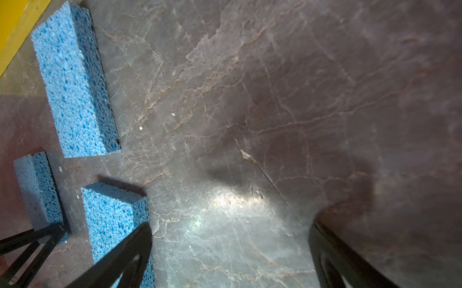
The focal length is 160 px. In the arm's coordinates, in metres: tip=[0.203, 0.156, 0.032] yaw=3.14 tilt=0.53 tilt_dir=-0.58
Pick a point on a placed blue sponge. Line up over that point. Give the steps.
Placed blue sponge: pixel (36, 181)
Going straight down, the gripper lands at: (240, 210)
Offset right in the picture ≈ -0.283 m
Offset up in the picture ≈ -0.023 m, after correcting for the viewing angle (in raw pixels, the point is above the landing spot)
Picture right, in the arm's axes = (cos(yaw), sin(yaw)) = (cos(3.14), sin(3.14)) = (-1.000, 0.002)
Picture up, in the arm's axes = (-sin(yaw), cos(yaw)) = (-0.002, -1.000)
Move = offset right · picture right + offset up · picture up = -0.283 · (-1.000, 0.002) + (-0.023) · (-0.002, -1.000) = (0.283, 0.022) m
New position = tip + move = (0.203, 0.156) + (0.283, 0.022) = (0.486, 0.178) m
Distance to move = √(0.283² + 0.022²) = 0.284 m
Lined up already (within 0.02 m)? 0.284 ≥ 0.02, so no
